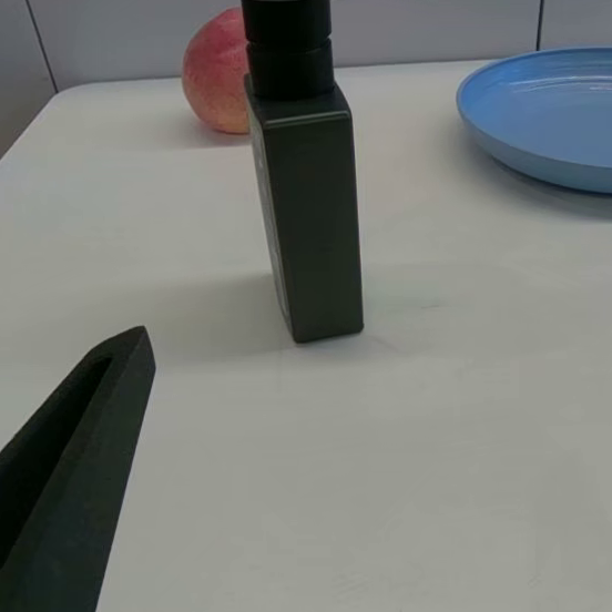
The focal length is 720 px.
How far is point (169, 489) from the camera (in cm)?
25.9
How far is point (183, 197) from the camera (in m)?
0.430
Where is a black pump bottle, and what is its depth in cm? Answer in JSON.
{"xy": [302, 120], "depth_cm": 25.5}
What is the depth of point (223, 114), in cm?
47.5
